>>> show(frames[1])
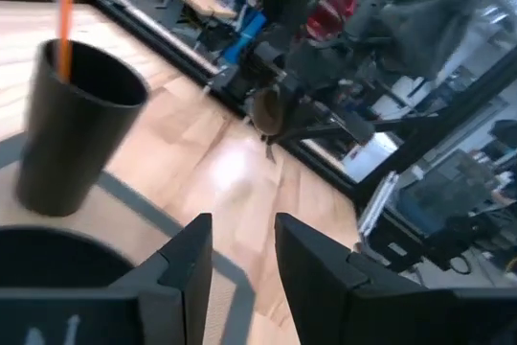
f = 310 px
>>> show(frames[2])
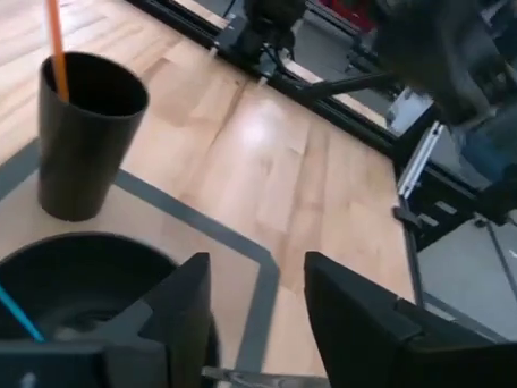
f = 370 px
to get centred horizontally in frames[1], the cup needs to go right.
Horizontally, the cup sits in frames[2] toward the left.
